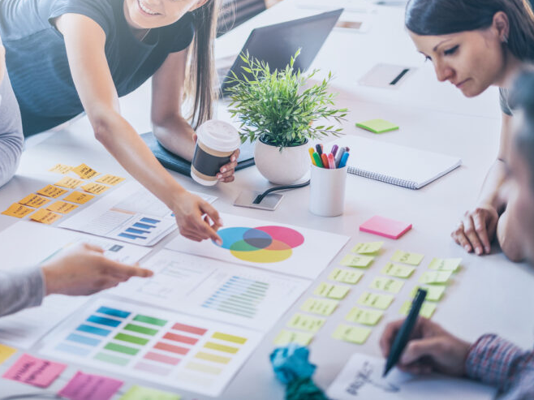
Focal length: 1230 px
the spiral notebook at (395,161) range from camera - 220.1 centimetres
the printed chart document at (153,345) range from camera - 163.3 centimetres
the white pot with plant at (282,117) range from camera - 206.5 centimetres
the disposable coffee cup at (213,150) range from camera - 200.8 centimetres
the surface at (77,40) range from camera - 207.5 centimetres
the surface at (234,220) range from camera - 197.2 centimetres
